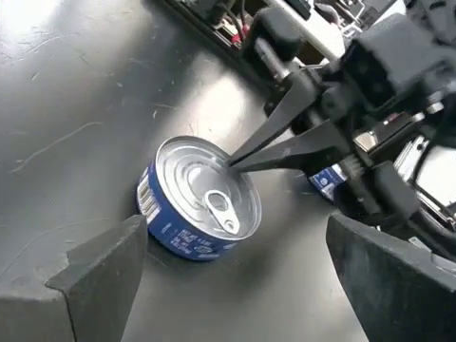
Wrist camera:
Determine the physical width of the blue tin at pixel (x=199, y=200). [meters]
0.071 m
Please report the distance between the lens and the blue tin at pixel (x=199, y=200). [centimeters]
19.4 cm
